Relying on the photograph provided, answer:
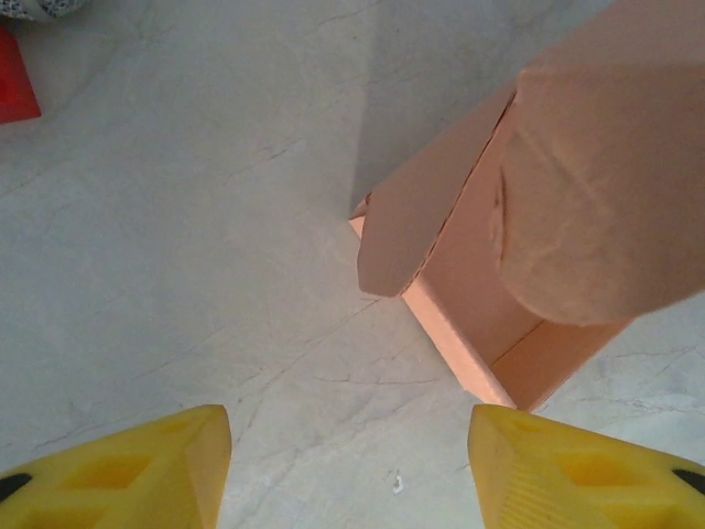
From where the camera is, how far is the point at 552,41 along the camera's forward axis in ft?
0.714

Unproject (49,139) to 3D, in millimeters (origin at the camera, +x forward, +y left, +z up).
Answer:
(170, 118, 50)

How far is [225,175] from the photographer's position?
7.32 inches

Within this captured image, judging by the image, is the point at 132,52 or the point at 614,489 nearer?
the point at 614,489

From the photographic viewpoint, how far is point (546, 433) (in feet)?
0.246

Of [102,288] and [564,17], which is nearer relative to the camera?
[102,288]

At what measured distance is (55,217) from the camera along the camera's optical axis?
0.565 ft

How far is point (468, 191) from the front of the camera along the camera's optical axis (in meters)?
0.211

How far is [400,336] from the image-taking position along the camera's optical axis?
0.208m

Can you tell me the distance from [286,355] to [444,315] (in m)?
0.075

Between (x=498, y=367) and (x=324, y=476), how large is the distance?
9.9 cm

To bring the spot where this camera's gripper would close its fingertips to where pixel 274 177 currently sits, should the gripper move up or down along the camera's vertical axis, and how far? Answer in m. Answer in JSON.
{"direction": "up", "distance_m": 0.074}

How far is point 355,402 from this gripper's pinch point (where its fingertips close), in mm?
116

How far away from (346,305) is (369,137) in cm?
7.9

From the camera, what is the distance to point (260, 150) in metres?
0.189

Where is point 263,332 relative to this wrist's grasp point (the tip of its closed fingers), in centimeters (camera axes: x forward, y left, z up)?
(10.1, 3.8, 0.6)

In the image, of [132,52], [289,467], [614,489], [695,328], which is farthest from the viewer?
[695,328]

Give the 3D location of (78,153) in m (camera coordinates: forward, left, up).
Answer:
(0.173, 0.108, 0.045)

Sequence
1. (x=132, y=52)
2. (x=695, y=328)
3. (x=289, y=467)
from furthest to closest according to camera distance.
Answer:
(x=695, y=328), (x=289, y=467), (x=132, y=52)

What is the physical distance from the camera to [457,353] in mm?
181

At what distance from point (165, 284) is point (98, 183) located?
0.161 ft

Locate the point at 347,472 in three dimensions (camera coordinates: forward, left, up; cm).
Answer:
(20.6, -0.1, -9.9)

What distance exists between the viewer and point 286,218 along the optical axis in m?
0.193

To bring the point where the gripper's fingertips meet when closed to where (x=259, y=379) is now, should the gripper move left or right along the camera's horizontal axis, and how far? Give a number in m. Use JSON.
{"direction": "left", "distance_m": 0.040}

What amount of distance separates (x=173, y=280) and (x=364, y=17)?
0.145 m

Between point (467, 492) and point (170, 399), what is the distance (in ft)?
0.508

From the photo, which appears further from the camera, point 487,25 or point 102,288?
point 487,25
